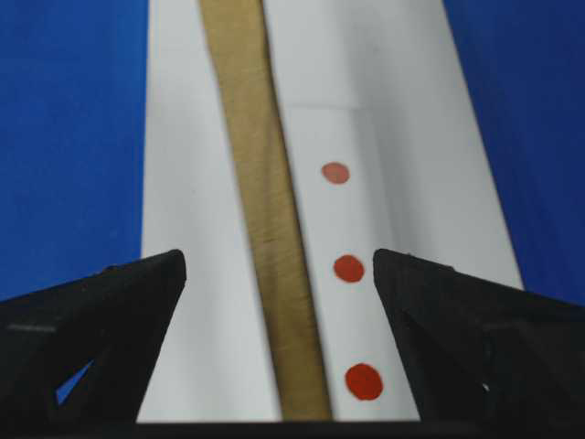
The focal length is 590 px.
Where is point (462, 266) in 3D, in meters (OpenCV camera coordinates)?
(0.101, 0.024, 0.351)

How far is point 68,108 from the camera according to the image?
36.0 cm

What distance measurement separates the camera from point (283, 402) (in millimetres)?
307

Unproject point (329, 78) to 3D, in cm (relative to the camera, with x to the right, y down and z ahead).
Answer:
(2.5, -9.8, 39.3)

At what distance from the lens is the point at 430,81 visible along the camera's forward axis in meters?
0.402

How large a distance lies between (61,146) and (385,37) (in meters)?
0.228

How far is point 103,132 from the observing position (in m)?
0.355

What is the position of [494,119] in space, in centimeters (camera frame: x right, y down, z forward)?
(13.6, -7.1, 39.6)

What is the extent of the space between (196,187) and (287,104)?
0.266ft

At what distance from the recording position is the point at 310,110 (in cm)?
36.8

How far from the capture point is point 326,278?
12.73 inches

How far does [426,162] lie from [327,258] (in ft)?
0.334

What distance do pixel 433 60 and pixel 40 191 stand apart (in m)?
0.270

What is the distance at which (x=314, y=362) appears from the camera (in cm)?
31.5

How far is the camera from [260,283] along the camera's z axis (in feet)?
1.083

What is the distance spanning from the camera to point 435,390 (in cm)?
12.1

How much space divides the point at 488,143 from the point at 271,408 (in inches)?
8.72

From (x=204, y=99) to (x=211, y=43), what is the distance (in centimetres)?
4.6
